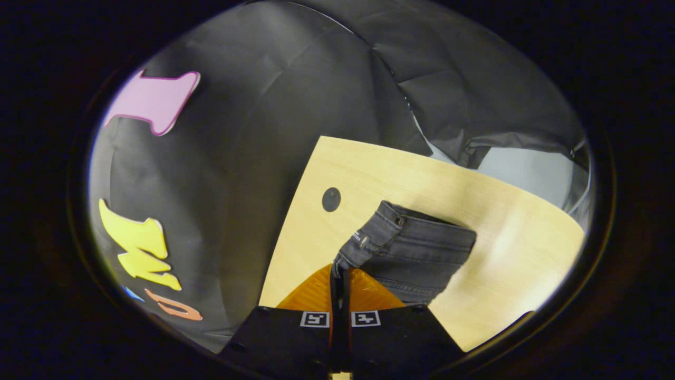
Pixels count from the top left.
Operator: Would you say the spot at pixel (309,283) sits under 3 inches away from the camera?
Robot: no
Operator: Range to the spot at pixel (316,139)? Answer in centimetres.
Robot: 45.5 centimetres
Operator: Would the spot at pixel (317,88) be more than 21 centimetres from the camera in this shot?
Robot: yes
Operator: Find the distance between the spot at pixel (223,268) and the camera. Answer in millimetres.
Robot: 386 millimetres
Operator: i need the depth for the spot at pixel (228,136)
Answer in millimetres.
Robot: 298 millimetres
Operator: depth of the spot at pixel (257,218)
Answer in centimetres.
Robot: 42.8 centimetres
